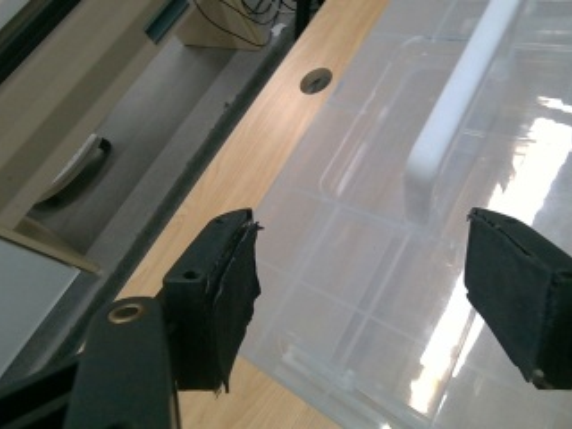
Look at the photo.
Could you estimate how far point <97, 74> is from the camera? 1332 mm
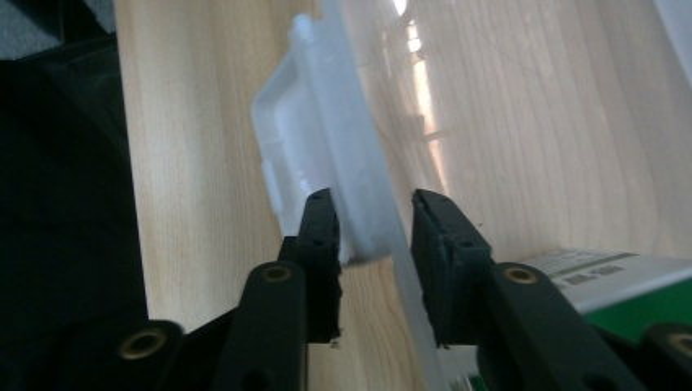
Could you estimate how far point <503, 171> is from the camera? 179 mm
